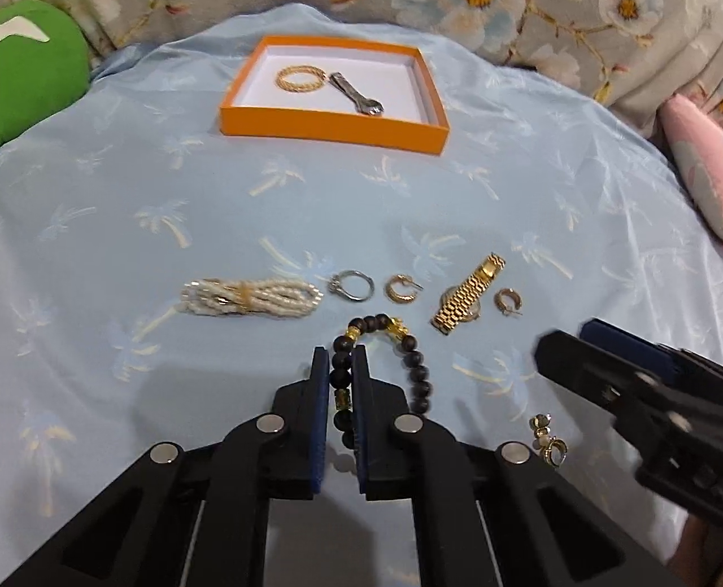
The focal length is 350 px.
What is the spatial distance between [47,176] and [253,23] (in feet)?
1.097

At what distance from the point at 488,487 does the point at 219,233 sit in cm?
19.3

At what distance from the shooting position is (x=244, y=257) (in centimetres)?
18.9

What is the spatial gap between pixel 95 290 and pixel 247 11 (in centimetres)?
46.5

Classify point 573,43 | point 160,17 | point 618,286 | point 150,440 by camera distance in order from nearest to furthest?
point 150,440 < point 618,286 < point 160,17 < point 573,43

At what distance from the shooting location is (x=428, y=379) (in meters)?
0.162

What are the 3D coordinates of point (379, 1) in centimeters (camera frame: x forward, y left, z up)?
(37.7, -3.5, 42.8)

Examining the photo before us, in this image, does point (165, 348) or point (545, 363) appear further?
point (165, 348)

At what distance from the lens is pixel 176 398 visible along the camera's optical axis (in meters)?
0.133

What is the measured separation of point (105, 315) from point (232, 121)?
0.202m

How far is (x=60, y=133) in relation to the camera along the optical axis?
238mm

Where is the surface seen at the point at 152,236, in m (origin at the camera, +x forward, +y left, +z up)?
(0.187, 0.130, 0.034)

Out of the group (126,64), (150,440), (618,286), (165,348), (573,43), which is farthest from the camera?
(573,43)

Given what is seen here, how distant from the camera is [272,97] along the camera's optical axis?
31.6cm

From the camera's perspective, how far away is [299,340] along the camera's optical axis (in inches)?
6.43

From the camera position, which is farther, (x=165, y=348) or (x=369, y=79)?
(x=369, y=79)

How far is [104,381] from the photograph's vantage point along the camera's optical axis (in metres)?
0.127

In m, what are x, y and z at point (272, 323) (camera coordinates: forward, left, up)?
(0.166, 0.043, -0.015)

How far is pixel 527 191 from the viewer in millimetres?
289

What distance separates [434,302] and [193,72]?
0.399 m

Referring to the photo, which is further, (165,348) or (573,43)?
(573,43)

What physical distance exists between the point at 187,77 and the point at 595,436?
20.40 inches

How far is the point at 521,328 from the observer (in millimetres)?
190
